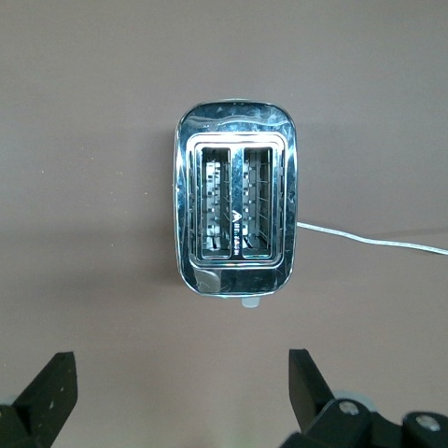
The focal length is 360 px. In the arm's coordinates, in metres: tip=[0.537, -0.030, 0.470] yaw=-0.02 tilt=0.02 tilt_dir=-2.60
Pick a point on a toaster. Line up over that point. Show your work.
Toaster: at (235, 210)
Spot straight below the gripper: (198, 243)
Error right in the picture ≈ 0.046 m
Error up in the picture ≈ 0.042 m
Picture right, in the arm's axes = (cos(yaw), sin(yaw)) = (cos(-0.02), sin(-0.02)) = (1.000, -0.020)
Picture up, in the arm's axes = (-sin(yaw), cos(yaw)) = (0.020, 1.000)
Move = error right × picture right + error up × picture up = 0.046 × (1.000, -0.020) + 0.042 × (0.020, 1.000) = (0.047, 0.041) m
New position = tip + move = (0.537, -0.030) + (0.047, 0.041) = (0.584, 0.011) m
Distance to move = √(0.047² + 0.041²) = 0.062 m
Lined up to begin with (within 0.02 m)? 0.062 ≥ 0.02, so no
